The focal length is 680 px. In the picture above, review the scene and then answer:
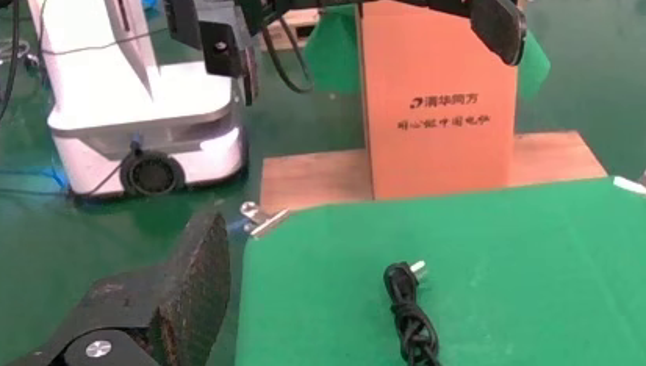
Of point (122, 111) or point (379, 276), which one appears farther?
point (122, 111)

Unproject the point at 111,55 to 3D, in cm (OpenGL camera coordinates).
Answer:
(-61.2, 37.3, -209.9)

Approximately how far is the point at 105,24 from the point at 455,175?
1082mm

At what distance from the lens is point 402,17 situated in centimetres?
158.0

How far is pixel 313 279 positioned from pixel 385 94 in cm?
93.4

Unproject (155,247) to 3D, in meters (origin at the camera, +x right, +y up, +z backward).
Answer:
(-0.481, -0.191, -2.063)

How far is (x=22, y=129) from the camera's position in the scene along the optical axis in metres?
2.774

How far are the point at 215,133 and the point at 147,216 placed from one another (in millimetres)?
331

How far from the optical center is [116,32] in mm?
2055

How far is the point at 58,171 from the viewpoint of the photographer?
248.0cm

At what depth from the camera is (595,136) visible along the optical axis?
2097 mm

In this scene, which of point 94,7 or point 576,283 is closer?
point 576,283

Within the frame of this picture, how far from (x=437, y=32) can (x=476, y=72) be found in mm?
148

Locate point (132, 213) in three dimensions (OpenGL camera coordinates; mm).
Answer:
(-588, -97, -2219)

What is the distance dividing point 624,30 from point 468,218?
2235 mm

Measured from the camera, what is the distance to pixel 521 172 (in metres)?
1.955

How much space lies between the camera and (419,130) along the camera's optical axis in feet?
5.746

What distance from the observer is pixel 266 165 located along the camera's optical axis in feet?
7.307

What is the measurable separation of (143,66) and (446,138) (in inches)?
38.21

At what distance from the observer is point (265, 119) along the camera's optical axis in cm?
253.5
